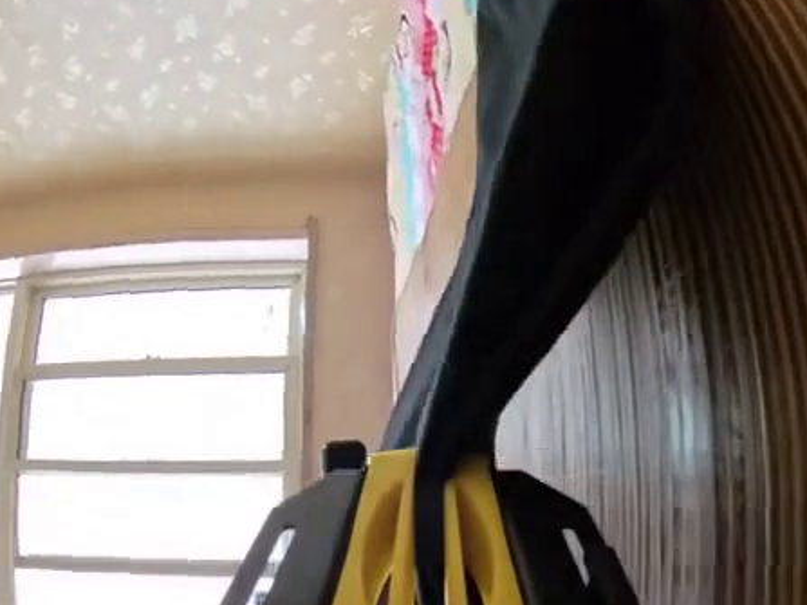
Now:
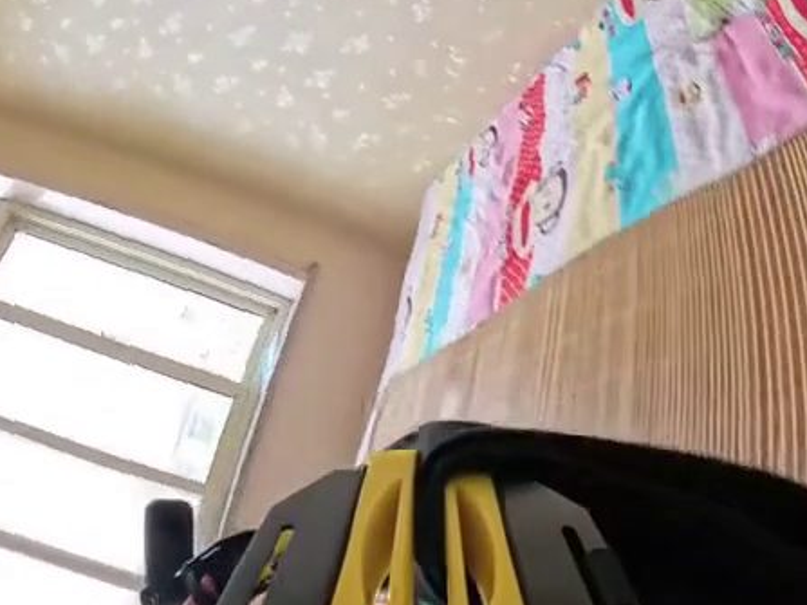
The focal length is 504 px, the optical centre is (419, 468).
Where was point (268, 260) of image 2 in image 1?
[268, 233]
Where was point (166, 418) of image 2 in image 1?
[229, 410]
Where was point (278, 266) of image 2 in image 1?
[280, 234]
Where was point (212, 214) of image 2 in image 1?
[199, 212]
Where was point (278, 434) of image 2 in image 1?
[325, 392]
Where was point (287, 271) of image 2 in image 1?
[290, 235]
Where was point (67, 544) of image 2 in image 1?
[177, 553]
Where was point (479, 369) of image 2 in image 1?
[436, 261]
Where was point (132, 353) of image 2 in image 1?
[179, 364]
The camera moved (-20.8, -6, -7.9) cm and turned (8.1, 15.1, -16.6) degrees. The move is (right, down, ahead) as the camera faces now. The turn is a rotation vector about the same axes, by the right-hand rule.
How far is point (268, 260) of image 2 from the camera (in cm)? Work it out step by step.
Same point in image 1: (268, 233)
Lens distortion: too large to triangulate
Estimated depth ≈ 172.6 cm
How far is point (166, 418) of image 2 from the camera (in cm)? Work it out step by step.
Same point in image 1: (229, 410)
Lens distortion: too large to triangulate
Estimated depth ≈ 174.8 cm
